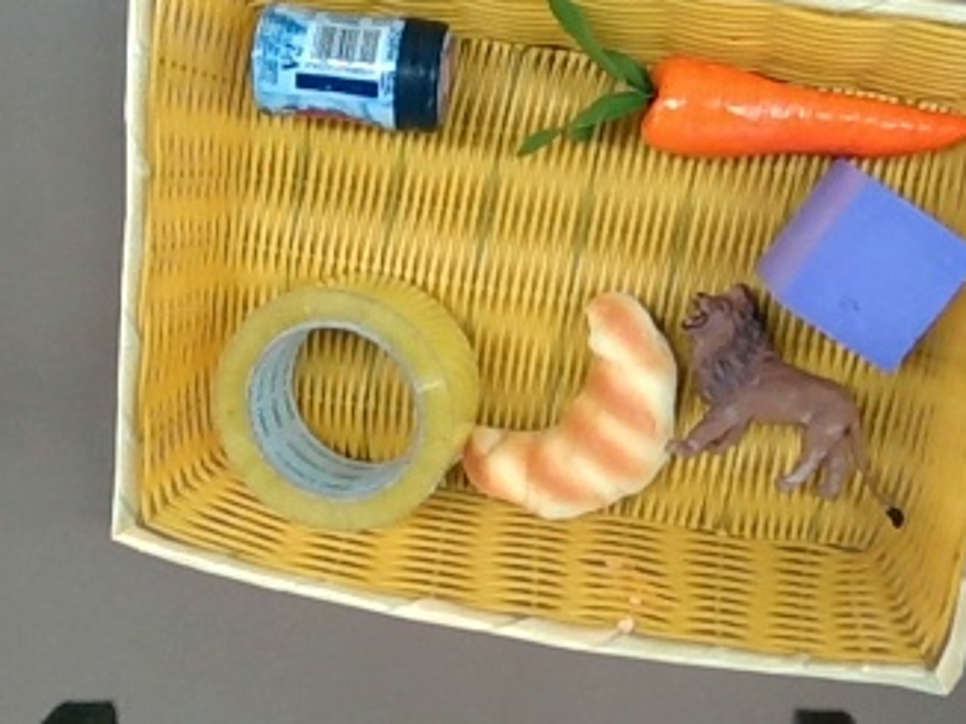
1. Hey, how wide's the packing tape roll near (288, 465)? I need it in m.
0.117
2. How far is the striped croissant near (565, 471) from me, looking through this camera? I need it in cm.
52.0
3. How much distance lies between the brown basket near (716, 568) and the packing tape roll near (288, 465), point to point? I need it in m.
0.204
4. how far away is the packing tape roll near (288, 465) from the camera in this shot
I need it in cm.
52.0
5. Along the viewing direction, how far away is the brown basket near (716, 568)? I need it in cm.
53.6
